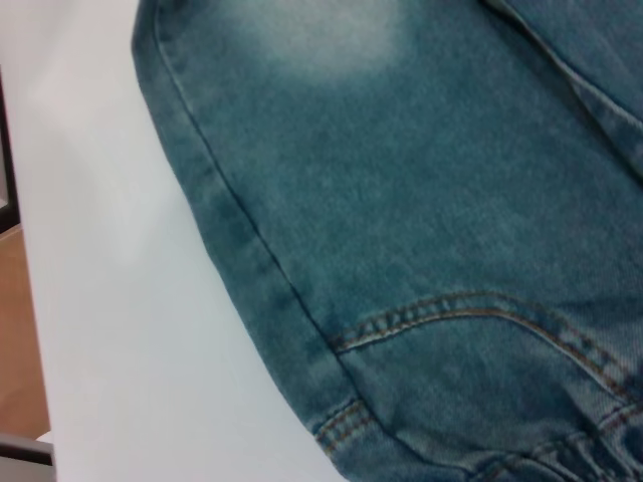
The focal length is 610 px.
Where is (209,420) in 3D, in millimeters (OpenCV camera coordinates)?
(-52, 78, 269)

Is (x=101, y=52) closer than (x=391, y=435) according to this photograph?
No

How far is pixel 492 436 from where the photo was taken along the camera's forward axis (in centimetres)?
23.0

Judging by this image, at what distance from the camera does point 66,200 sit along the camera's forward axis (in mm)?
354

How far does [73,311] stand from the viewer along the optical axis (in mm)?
318

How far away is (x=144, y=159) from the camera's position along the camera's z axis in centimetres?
34.9

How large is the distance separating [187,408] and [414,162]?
0.504ft

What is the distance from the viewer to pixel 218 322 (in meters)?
0.288

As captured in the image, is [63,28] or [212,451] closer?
[212,451]

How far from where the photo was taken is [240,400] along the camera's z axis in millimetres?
268

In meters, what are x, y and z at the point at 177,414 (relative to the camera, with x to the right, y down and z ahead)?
(-0.068, 0.077, 0.275)

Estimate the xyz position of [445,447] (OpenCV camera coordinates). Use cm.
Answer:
(4.5, 7.8, 23.4)

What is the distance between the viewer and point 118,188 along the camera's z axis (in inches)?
13.59

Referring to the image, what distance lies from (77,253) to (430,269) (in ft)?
0.638

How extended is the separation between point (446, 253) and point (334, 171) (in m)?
0.072

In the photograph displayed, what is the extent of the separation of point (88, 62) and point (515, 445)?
0.343 metres

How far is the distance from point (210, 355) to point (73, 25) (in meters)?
0.273

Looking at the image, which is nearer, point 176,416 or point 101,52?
point 176,416

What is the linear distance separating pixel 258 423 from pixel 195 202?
122 mm

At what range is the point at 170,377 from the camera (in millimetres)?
284

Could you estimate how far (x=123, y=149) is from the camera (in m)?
0.357
